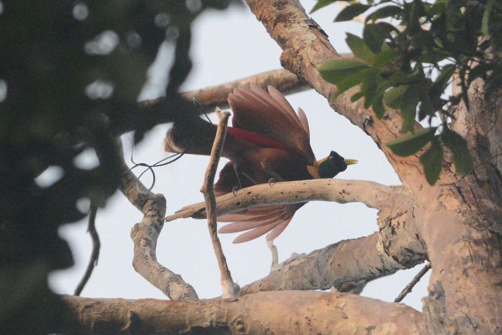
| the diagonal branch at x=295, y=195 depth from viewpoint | 50.1 inches |
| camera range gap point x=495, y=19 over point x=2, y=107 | 7.7 inches |
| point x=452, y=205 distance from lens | 39.4 inches |
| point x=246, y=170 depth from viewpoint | 64.5 inches |
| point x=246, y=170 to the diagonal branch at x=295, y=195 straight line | 14.8 inches |
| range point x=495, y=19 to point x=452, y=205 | 10.0 inches |
